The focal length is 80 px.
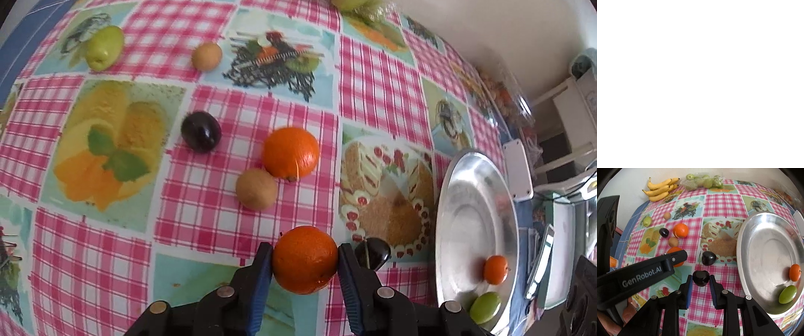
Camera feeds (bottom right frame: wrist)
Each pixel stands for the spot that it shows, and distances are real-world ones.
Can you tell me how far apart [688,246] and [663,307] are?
136 millimetres

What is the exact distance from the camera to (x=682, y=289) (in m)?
0.083

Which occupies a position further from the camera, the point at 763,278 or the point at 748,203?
the point at 748,203

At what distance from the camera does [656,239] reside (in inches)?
8.46

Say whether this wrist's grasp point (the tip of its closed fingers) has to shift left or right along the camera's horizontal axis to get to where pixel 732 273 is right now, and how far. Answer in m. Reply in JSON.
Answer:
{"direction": "right", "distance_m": 0.058}

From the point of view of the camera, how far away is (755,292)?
10.7cm

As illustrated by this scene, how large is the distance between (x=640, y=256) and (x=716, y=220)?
0.876 feet

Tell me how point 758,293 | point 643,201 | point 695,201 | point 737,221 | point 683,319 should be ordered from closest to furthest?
point 758,293
point 683,319
point 737,221
point 695,201
point 643,201

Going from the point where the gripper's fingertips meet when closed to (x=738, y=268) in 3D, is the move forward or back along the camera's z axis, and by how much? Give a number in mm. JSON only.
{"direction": "back", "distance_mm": 23}

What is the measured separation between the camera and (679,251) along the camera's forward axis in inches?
4.67

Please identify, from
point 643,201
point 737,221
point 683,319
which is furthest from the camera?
point 643,201

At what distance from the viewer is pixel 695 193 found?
23.5cm

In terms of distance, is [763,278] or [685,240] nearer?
[763,278]

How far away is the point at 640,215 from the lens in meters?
0.337

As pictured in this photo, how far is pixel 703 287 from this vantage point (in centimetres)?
14.1

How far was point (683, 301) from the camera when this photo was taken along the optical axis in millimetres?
67

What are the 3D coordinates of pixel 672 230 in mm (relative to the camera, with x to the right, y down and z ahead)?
(-79, -74, 205)

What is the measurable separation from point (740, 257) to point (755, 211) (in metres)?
0.167

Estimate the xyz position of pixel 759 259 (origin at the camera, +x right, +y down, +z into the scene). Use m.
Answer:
(0.119, 0.006, 0.126)

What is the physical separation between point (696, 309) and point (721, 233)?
165 millimetres

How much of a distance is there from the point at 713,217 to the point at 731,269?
0.133 meters

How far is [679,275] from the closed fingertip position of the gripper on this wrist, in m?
0.054

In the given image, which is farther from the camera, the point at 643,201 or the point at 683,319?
the point at 643,201

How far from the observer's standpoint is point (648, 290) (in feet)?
0.558

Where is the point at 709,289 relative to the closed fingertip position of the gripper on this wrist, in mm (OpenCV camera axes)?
(17, 24, 8)

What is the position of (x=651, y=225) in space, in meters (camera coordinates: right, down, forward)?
(-0.192, -0.122, 0.250)

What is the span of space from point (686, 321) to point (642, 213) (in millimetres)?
564
